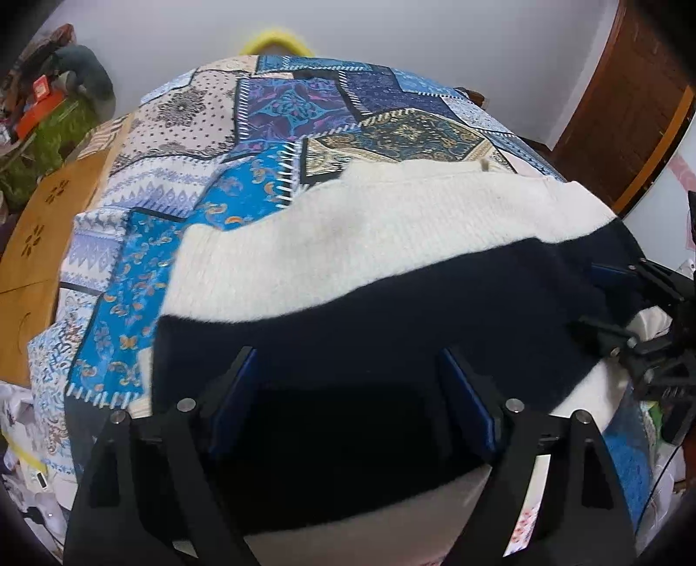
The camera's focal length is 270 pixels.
Q1. Which object lies further away from the lens, the spot at x=484, y=112 or the patchwork quilt at x=279, y=109?
a: the spot at x=484, y=112
b: the patchwork quilt at x=279, y=109
A1. a

Q2. Can you tell me which is farther away, the spot at x=353, y=170 or the spot at x=444, y=364?
a: the spot at x=353, y=170
b: the spot at x=444, y=364
A2. a

Q3. Between the patchwork quilt at x=279, y=109 and the spot at x=500, y=176, what's the distance?
a: 34.5 centimeters
b: 74.3 centimeters
A3. a

Q4. Compute the depth of the spot at x=155, y=220 in camera coordinates.
a: 37.1 centimeters
b: 18.5 centimeters
c: 26.2 centimeters
d: 52.6 centimeters
A4. c

